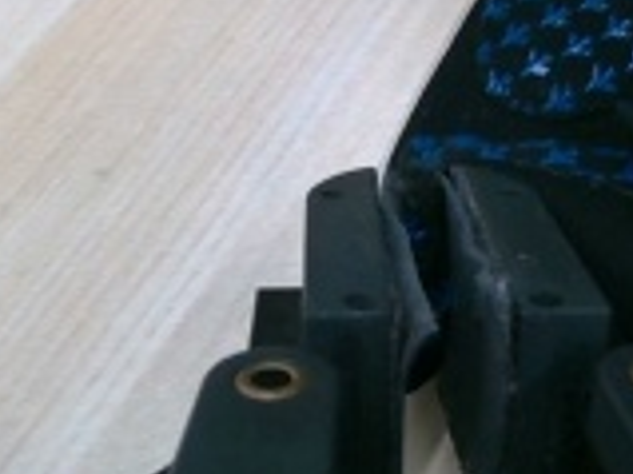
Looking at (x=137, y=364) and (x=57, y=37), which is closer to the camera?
(x=137, y=364)

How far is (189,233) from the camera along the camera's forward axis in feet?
0.42

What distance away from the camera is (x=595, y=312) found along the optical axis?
0.07 m

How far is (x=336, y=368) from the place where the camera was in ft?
0.24

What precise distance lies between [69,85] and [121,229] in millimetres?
30

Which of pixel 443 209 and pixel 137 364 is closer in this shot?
pixel 443 209

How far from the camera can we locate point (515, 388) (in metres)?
0.07

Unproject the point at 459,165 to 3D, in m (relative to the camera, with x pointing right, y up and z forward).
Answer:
(0.017, 0.008, 0.100)

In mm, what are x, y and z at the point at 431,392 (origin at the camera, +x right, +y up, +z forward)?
(13, -17, 96)

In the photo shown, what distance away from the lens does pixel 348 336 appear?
0.07m

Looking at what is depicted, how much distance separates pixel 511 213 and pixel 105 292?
6.4cm

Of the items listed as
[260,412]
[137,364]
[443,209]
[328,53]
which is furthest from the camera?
[328,53]

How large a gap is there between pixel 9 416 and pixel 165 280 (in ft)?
0.09

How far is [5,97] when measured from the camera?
14.4 centimetres

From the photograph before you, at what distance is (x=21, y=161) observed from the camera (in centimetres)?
13.8

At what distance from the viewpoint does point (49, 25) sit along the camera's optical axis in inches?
5.90

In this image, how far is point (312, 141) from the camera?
135mm

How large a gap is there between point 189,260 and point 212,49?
39mm

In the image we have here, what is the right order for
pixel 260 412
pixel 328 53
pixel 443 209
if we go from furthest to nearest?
pixel 328 53 → pixel 443 209 → pixel 260 412

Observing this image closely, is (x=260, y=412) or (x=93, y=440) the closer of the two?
(x=260, y=412)

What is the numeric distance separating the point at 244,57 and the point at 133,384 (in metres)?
0.06

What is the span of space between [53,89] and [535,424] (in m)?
0.10

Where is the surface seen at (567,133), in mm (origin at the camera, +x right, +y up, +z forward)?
(31, 13, 104)
